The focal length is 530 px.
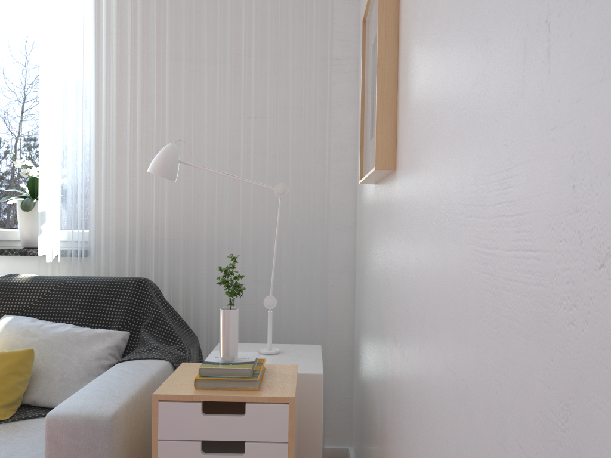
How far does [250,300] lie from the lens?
2.33m

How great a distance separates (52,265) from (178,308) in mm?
588

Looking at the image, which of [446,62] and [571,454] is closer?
[571,454]

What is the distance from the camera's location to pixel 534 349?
1.53 ft

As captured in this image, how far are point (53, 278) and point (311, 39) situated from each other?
1450 millimetres

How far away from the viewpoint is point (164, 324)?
6.53 feet

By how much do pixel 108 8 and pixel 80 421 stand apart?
1782mm

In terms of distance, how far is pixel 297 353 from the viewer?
1.91 metres

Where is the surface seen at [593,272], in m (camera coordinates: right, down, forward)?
(0.20, 0.02, 0.37)

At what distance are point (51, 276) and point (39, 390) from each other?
0.56 metres

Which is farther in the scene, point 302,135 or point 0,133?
point 0,133

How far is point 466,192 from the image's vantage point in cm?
68

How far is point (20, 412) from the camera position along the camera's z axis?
5.36ft

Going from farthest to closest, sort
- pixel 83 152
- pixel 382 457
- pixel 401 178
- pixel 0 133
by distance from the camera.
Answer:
1. pixel 0 133
2. pixel 83 152
3. pixel 382 457
4. pixel 401 178

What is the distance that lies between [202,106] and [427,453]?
181 centimetres

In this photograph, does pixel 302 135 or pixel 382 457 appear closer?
pixel 382 457

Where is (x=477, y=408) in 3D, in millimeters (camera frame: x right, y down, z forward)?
(202, 201, 623)

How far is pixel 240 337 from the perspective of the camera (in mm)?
2340

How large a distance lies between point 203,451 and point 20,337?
85 cm

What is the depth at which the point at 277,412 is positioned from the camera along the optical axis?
1287mm

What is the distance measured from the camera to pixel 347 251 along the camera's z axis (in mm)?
2381

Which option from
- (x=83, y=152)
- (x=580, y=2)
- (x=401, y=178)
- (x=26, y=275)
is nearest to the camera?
(x=580, y=2)

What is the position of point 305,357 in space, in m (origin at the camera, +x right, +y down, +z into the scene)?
(0.00, 0.42, 1.85)
